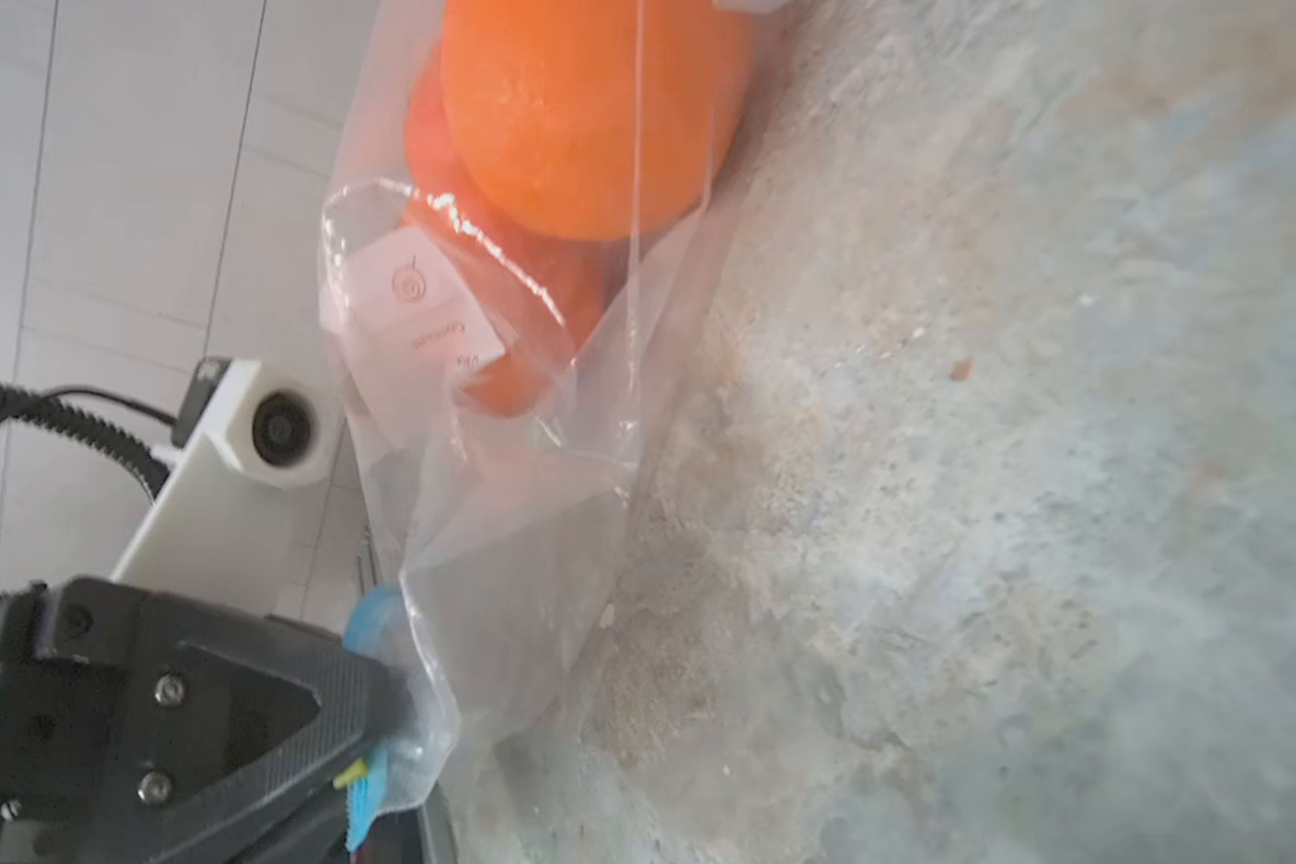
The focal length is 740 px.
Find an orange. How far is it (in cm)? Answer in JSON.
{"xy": [596, 66], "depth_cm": 17.1}
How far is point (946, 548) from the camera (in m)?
0.12
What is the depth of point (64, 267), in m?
0.57
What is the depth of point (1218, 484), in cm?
8.4
